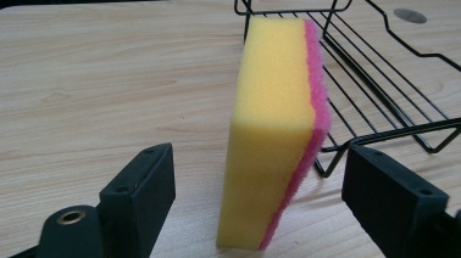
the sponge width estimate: 2.8 centimetres
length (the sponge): 12.2 centimetres
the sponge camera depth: 7.9 centimetres
